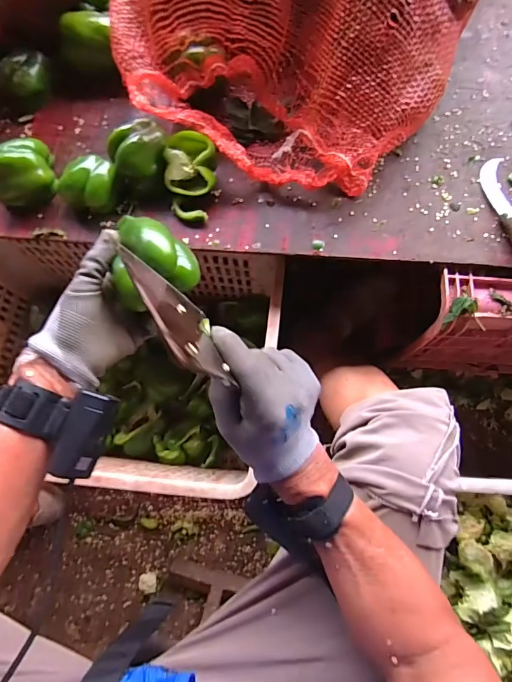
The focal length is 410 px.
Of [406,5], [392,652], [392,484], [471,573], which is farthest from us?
[471,573]

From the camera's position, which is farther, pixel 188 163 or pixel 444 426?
pixel 188 163

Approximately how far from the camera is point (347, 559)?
34.4 centimetres

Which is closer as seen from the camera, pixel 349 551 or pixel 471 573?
pixel 349 551

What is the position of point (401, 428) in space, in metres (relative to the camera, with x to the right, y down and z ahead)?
(0.151, 0.090, 0.420)

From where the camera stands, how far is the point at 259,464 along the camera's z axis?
339 millimetres

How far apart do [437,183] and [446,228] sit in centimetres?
7.3

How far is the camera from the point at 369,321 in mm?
839

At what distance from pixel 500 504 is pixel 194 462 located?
51.6 cm

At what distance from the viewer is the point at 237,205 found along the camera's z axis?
550 millimetres

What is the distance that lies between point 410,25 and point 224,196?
0.974 ft

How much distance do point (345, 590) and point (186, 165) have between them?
500mm

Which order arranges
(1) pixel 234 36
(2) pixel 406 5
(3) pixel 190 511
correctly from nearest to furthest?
1. (2) pixel 406 5
2. (1) pixel 234 36
3. (3) pixel 190 511

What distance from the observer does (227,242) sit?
0.54 m

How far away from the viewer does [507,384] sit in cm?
79.8

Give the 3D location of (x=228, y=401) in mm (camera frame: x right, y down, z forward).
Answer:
(-21, 46, 318)

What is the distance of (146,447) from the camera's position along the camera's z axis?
0.75m

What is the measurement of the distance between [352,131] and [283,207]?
12.5cm

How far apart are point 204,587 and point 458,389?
0.59m

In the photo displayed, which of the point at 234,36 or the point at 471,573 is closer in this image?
the point at 234,36

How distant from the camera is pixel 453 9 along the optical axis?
0.49 metres

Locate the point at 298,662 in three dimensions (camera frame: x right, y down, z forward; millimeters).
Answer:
(40, 295, 384)

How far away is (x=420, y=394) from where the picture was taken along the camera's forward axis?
0.47 metres
